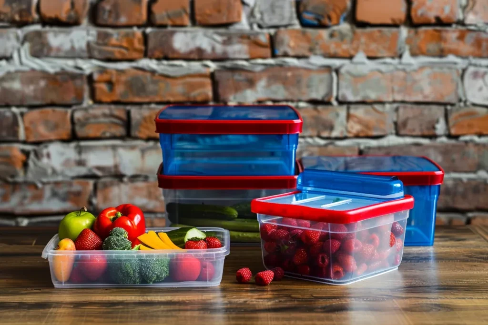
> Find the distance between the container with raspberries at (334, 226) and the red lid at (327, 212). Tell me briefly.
It comes to 2 cm.
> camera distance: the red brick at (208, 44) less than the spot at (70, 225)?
No.
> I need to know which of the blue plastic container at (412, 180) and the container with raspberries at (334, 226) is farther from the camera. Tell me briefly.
That would be the blue plastic container.
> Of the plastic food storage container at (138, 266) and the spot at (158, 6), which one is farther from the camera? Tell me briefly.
The spot at (158, 6) sits farther back.
